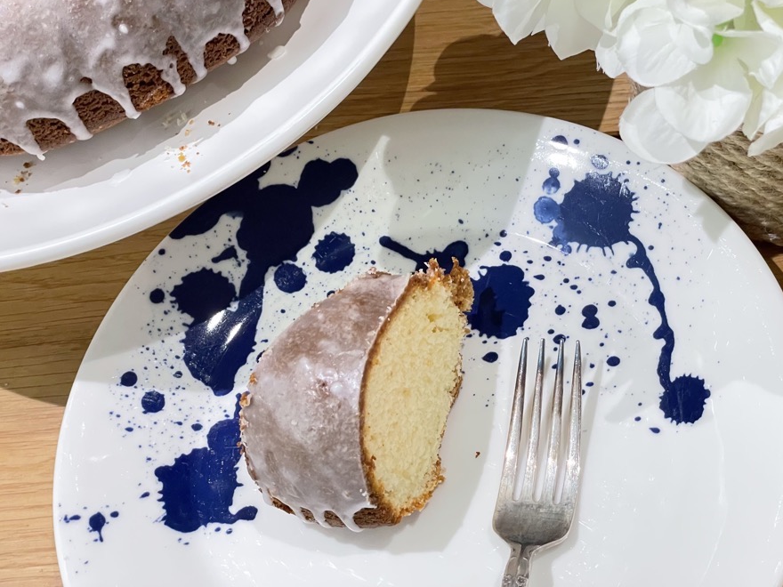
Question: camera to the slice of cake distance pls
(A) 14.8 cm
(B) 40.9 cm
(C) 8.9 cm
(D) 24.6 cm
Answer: B

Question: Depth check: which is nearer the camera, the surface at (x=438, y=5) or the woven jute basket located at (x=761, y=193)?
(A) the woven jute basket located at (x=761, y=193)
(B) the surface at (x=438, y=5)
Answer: A

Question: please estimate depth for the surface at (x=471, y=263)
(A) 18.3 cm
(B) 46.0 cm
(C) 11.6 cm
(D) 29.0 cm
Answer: B

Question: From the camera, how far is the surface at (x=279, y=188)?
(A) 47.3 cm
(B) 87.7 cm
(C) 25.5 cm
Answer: A

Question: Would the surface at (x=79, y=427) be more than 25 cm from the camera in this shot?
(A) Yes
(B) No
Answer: A

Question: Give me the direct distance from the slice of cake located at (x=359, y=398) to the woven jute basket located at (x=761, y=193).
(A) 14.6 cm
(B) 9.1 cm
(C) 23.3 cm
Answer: A

